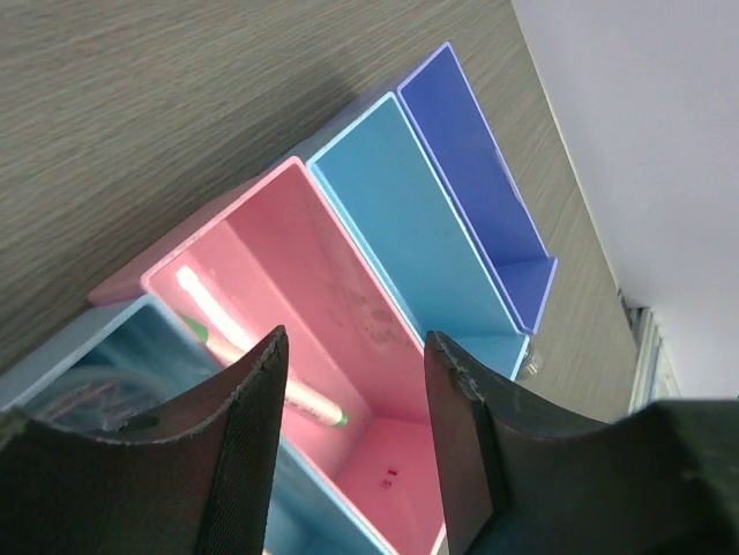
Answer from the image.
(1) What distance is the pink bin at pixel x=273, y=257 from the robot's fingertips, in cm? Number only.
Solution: 8.7
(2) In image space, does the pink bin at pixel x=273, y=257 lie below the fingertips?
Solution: no
